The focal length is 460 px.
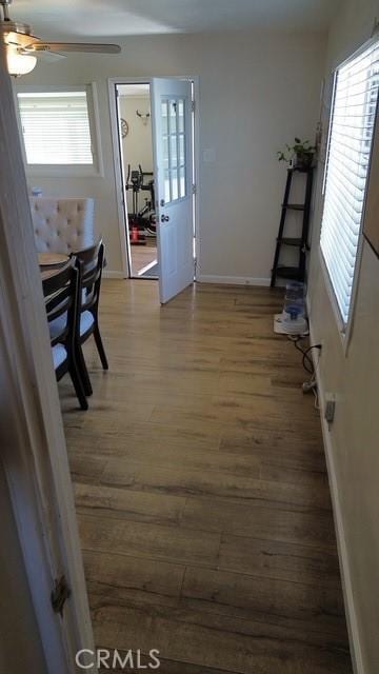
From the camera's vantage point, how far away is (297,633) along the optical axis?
1548 mm

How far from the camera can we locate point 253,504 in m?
2.08

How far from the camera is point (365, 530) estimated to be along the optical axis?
1.41 metres

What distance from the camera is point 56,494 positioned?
2.53 ft

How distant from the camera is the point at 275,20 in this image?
3.66 metres

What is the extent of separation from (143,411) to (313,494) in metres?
1.12

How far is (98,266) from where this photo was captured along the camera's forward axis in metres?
2.91

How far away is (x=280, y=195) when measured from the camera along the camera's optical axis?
4.65 metres

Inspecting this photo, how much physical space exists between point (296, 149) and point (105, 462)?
11.3 feet

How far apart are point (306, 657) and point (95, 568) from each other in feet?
2.70

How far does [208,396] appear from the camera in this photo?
296 cm

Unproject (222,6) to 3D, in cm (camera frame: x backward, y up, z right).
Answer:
(-320, 232, 23)

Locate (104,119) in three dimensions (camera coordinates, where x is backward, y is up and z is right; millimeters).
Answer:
(-4680, 2232, -870)

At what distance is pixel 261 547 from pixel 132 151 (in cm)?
705

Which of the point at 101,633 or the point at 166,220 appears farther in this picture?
the point at 166,220

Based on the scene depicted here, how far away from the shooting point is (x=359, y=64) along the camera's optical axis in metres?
2.31

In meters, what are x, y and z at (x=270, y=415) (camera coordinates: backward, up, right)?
(-2.74, -0.47, 0.48)

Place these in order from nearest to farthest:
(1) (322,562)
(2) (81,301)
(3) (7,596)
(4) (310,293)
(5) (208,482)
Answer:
(3) (7,596)
(1) (322,562)
(5) (208,482)
(2) (81,301)
(4) (310,293)

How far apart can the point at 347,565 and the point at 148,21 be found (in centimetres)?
398

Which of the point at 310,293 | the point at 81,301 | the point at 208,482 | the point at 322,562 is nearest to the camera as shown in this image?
the point at 322,562

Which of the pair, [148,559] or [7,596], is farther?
[148,559]

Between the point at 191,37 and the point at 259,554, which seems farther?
the point at 191,37

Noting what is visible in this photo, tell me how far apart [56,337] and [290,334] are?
2.04m
